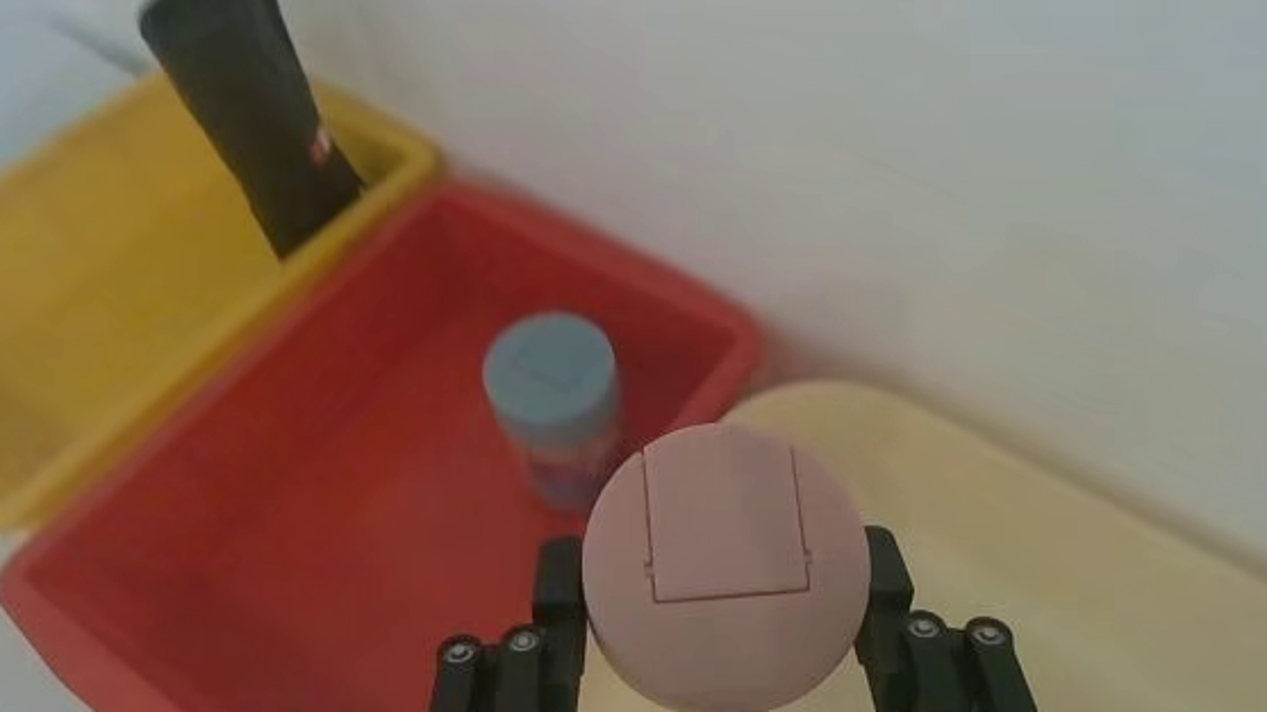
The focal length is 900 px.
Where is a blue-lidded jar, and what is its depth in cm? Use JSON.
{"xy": [549, 371], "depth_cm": 32.8}
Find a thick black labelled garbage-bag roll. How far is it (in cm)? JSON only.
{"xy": [214, 30], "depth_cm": 32.7}
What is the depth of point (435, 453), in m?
0.405
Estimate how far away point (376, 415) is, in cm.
41.7
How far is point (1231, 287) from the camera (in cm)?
23.4
